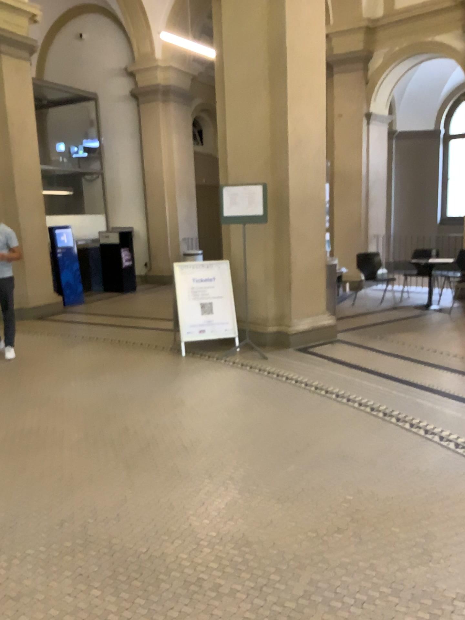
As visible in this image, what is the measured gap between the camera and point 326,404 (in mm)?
4109

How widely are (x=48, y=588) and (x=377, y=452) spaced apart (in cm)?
201

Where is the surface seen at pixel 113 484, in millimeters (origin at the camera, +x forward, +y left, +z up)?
(2990, 688, -1013)

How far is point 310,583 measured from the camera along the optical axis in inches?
84.4

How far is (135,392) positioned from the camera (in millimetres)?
4535

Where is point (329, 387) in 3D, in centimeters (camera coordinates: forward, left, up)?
(447, -83, -68)

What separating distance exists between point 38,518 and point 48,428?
1.21 meters

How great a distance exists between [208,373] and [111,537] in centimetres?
255

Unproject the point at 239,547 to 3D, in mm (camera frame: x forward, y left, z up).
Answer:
(2385, -29, -1097)

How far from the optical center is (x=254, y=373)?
4926 millimetres

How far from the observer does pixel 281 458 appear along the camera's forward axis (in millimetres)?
3242

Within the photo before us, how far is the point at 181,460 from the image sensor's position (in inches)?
128

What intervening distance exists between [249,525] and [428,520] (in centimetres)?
88

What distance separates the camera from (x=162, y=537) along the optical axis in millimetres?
2479

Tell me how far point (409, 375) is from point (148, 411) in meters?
2.35

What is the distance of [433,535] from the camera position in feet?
7.97

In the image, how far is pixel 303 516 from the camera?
2.61 metres
